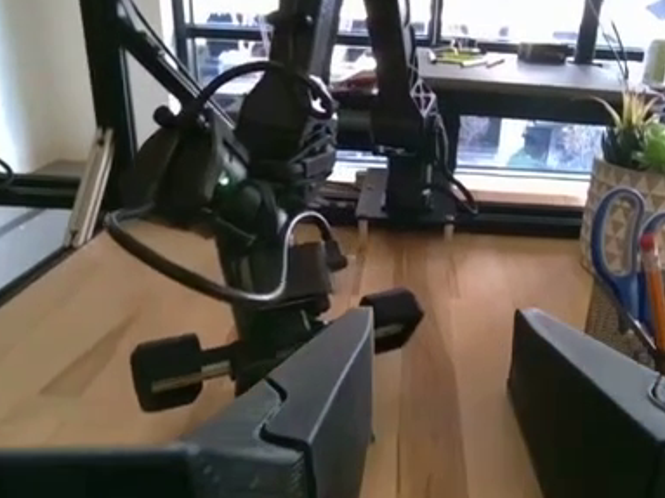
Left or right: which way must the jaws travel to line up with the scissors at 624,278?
Right

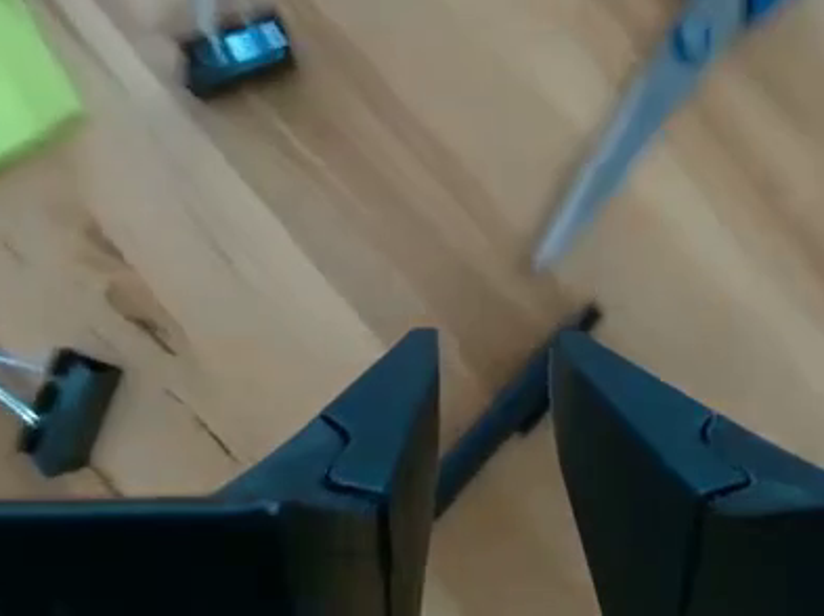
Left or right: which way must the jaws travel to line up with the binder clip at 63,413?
Left

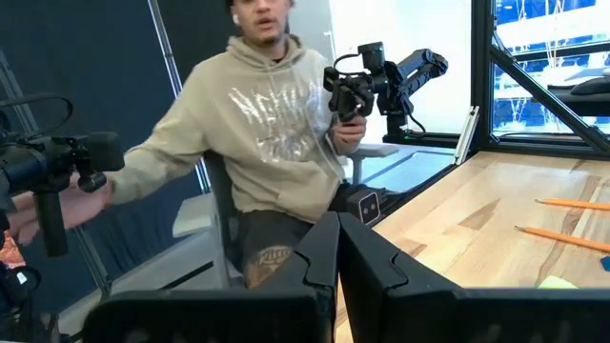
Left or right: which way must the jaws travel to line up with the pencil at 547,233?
Right

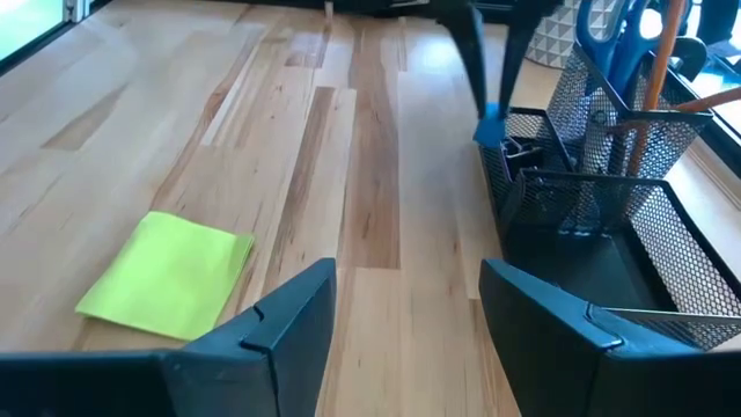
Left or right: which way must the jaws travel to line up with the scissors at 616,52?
Right

